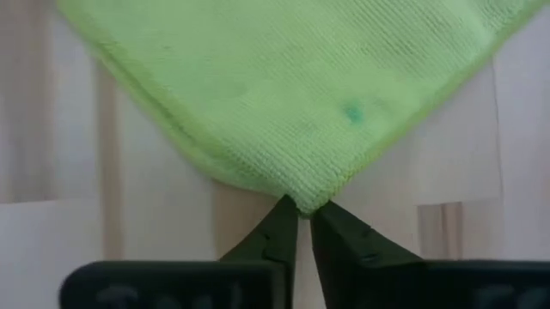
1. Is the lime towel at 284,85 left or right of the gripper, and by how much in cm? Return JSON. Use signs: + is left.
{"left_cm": 0.7}
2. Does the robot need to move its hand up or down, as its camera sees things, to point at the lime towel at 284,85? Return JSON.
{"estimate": "up"}
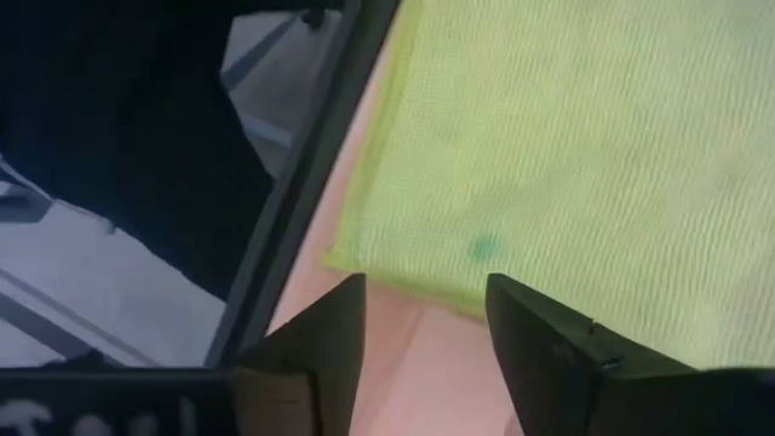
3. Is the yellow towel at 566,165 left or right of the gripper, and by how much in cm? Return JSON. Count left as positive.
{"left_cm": -5.3}
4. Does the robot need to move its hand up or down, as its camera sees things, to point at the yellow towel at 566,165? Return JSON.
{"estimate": "up"}
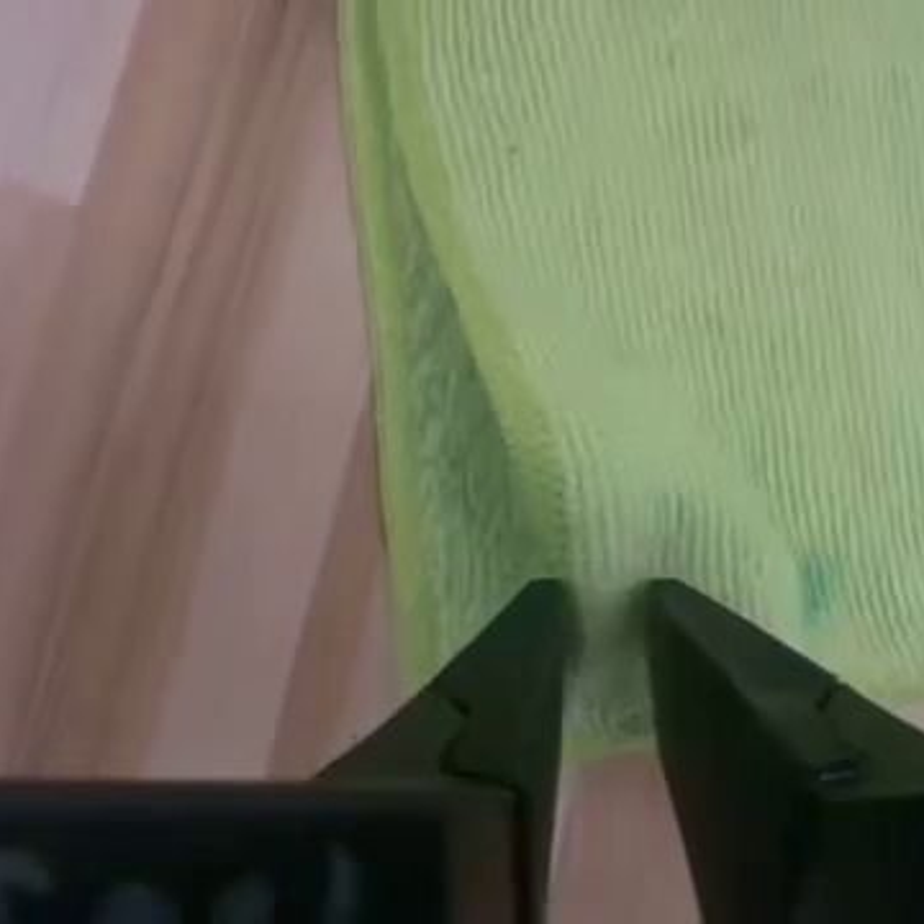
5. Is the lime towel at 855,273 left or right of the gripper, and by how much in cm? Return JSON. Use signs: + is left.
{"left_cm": -4.3}
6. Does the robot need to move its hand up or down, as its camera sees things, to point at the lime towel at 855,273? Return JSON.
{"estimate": "up"}
